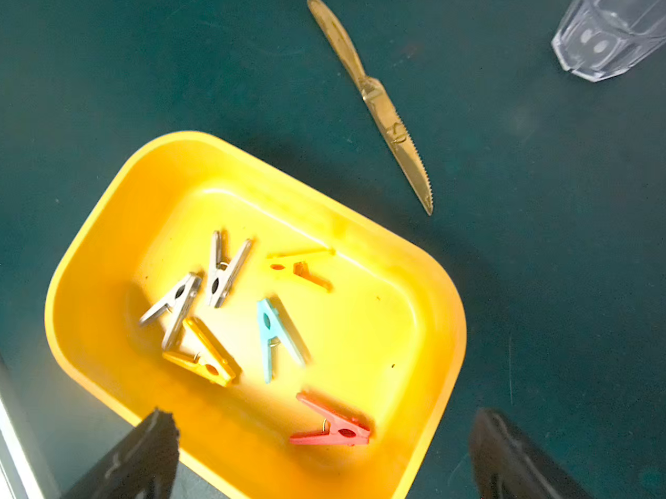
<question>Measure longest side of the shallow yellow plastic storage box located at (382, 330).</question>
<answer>Around 257mm.</answer>
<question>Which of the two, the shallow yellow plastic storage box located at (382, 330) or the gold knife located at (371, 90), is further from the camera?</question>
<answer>The gold knife.</answer>
